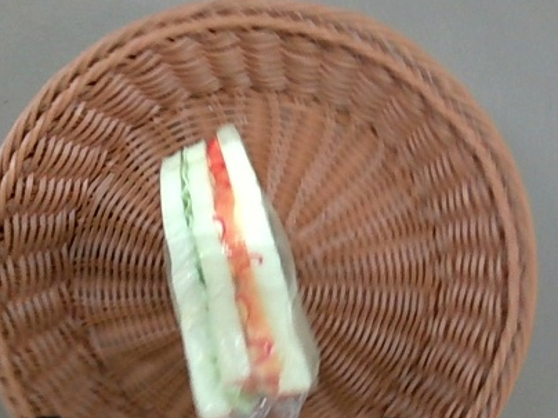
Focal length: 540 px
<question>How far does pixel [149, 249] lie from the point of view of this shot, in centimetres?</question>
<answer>30.7 centimetres</answer>
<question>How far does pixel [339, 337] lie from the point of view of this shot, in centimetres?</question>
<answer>31.8 centimetres</answer>
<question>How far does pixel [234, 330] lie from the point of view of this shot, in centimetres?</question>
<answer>21.4 centimetres</answer>
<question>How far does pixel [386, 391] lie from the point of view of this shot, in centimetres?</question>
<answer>32.0 centimetres</answer>
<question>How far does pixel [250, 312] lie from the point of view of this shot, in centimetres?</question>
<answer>21.9 centimetres</answer>
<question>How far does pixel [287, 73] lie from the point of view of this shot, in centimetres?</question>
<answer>29.3 centimetres</answer>
